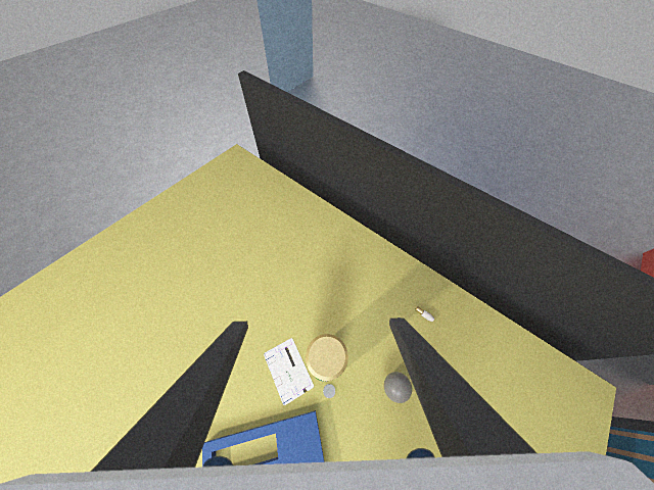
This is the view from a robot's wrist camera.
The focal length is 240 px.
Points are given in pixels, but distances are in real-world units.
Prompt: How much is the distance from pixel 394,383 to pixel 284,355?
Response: about 18 cm

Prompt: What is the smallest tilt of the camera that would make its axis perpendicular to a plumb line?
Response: about 60°

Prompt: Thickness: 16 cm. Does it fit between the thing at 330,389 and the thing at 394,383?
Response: no

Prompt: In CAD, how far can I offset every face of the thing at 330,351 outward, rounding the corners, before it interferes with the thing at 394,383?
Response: about 7 cm

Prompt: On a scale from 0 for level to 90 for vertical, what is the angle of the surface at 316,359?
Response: about 0°

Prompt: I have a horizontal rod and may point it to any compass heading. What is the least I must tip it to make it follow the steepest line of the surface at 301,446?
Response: about 0°

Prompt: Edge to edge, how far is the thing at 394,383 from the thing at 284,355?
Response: about 11 cm

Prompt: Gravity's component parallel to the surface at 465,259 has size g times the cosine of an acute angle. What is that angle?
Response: about 0°

